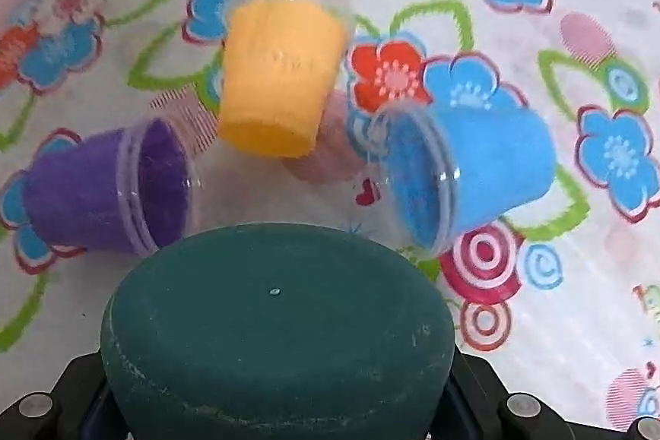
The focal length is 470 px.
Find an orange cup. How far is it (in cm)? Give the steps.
Location: (285, 49)
Endpoints: (223, 68), (333, 83)
Span in pixels = √((333 - 223)² + (83 - 68)²) = 111 px
True span ≈ 5.8 cm
Distance = focal length × true span / span in pixels = 470 × 5.8 / 111 = 24.6 cm
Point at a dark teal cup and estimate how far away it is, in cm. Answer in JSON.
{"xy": [277, 364], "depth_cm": 7.1}
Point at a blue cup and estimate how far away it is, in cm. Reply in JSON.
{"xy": [455, 169], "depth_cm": 18.4}
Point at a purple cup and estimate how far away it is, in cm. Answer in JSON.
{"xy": [121, 192], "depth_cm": 19.2}
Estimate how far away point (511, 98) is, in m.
0.274
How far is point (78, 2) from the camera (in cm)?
34.5
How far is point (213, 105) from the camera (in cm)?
28.9
